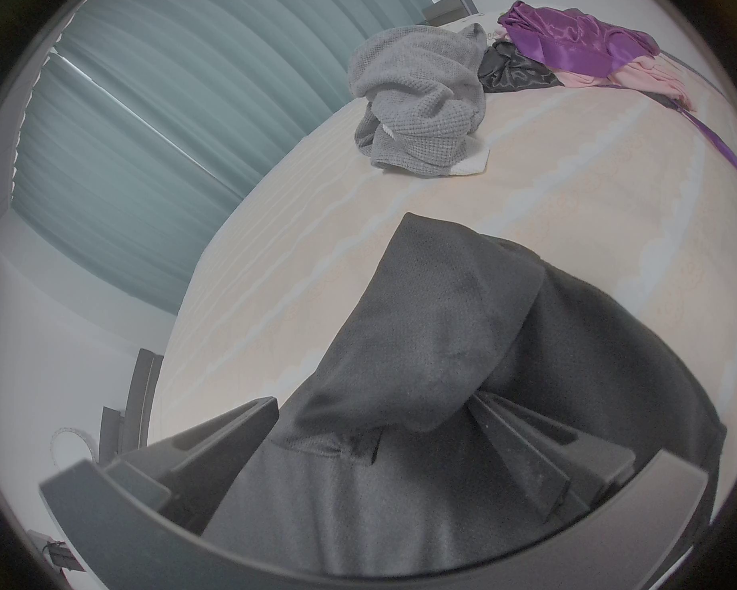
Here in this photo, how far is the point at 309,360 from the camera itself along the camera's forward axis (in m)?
0.140

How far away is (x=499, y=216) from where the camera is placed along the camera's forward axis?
4.21 inches

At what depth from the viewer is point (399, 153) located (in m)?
0.149

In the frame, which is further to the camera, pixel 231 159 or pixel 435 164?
pixel 231 159

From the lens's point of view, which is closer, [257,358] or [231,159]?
[257,358]

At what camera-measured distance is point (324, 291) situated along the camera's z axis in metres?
0.165

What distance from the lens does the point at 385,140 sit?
157 mm

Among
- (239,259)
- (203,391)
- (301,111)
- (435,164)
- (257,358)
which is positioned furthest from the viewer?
(301,111)

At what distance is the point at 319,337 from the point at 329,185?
222mm

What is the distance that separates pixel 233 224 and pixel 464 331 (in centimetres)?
81.3

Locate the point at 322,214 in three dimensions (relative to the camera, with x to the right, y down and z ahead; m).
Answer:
(-0.054, -0.094, 0.233)

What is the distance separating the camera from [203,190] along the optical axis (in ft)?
3.318

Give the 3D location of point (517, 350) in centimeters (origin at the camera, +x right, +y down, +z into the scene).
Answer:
(6.0, 2.2, 7.1)

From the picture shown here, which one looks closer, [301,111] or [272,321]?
[272,321]

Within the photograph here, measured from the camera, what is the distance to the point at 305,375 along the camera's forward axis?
13.6cm

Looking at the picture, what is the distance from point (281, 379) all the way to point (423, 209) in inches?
6.65

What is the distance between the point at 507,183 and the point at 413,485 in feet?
0.589

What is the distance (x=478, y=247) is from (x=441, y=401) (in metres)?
0.066

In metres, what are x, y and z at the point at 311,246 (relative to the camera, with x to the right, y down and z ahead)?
(-0.061, -0.052, 0.213)

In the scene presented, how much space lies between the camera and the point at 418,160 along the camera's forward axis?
0.468 feet

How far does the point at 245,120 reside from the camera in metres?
0.832

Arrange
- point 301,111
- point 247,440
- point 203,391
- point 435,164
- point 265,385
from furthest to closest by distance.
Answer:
point 301,111 > point 203,391 > point 265,385 > point 435,164 > point 247,440

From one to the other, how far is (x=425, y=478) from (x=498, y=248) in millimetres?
103
